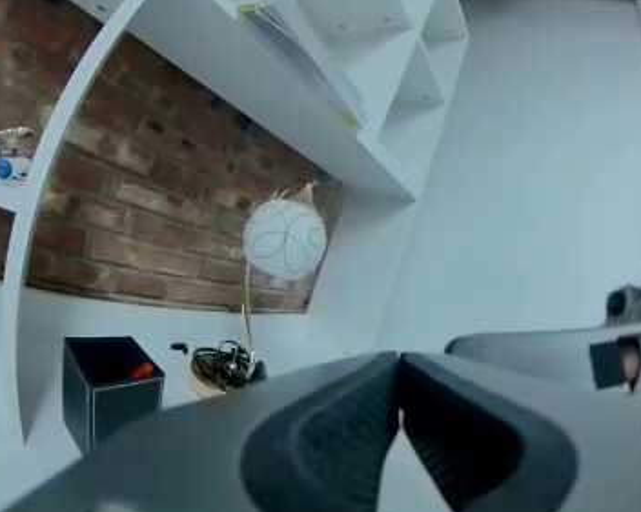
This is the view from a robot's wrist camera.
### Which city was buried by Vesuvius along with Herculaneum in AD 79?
Pompeii was buried along with Herculaneum.

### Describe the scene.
A gripper with dark padded fingers points toward a white shelving unit set against a brick wall. On the lower surface are a lamp with a round patterned shade, some coiled black cable and an open dark box with something red inside. A plain pale wall is on the right.

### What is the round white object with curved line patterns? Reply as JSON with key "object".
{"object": "lamp shade"}

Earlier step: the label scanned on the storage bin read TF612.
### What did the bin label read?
TF612

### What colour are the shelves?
The shelves are white.

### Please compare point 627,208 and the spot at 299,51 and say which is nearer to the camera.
the spot at 299,51

